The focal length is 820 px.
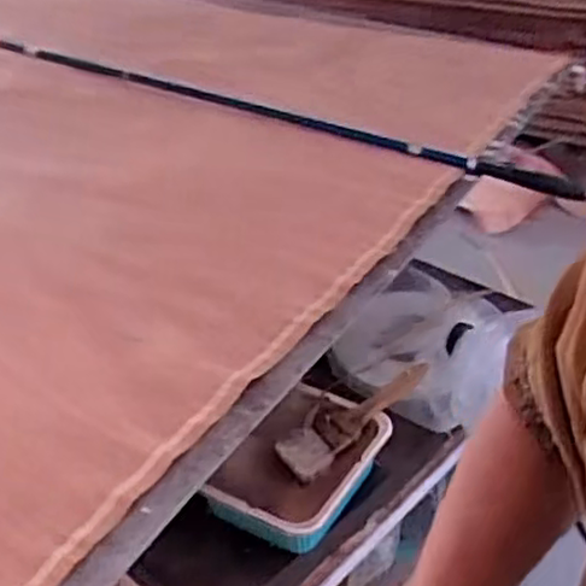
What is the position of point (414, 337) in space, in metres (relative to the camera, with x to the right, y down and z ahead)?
(0.147, 0.053, 0.993)

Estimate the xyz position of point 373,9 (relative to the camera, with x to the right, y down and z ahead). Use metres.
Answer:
(0.247, -0.871, 2.546)

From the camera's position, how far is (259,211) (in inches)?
39.80

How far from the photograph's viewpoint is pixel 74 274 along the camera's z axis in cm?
92.6

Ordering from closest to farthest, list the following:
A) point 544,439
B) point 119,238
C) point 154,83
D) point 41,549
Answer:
point 544,439 < point 41,549 < point 119,238 < point 154,83

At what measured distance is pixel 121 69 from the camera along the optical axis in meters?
1.387

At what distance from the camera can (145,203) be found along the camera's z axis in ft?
3.439

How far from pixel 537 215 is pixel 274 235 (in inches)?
65.27

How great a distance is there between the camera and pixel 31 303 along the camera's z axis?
2.913 ft

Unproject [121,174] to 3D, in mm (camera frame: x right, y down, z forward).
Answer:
(-231, -160, 1132)

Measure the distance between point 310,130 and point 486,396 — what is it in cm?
47.5

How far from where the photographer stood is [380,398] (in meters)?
0.864

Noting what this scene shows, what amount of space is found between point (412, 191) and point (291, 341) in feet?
1.120

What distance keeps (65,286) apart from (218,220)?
0.202 meters

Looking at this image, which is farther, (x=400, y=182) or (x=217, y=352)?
(x=400, y=182)

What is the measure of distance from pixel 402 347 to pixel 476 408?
123mm

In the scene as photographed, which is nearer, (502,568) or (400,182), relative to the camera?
(502,568)

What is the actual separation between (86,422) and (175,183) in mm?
428

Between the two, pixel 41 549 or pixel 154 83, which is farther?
pixel 154 83

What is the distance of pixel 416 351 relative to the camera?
99.3 centimetres

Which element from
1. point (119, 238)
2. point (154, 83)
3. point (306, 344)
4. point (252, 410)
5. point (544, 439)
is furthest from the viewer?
point (154, 83)

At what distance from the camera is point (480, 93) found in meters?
1.503

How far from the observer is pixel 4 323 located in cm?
86.2
